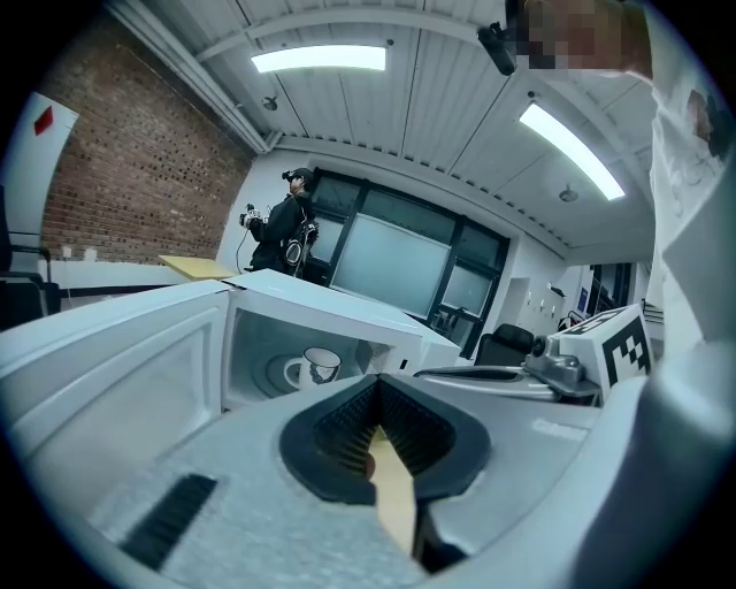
Of the two, point (510, 197) and the white cup, which one is farther back?
point (510, 197)
Straight-line distance, point (337, 142) to point (480, 148)?
around 6.8 feet
For this image, is point (414, 226) less than 10 feet away from the camera? (yes/no)
yes
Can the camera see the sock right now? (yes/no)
no
